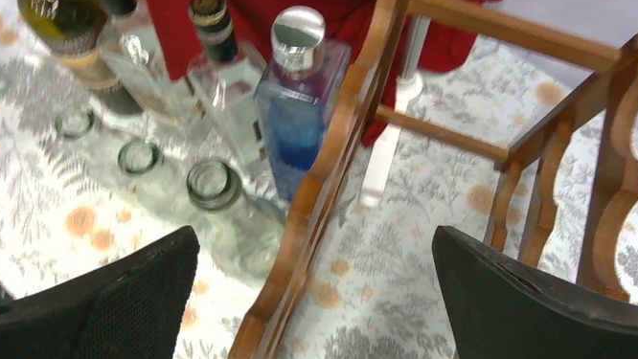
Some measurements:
Is the gripper misaligned with the silver cap at column 299, row 25 by more than 4 centimetres? (yes/no)

no

In this image, should the gripper shift left or right to widen the gap between itself and the bottle at column 299, row 84?

right

relative to the bottle at column 299, row 84, is the silver cap at column 299, row 25 down or up in the photo

up

Would a 40 centimetres forward shift leave the gripper's fingertips beyond the silver cap at column 299, row 25? (yes/no)

yes

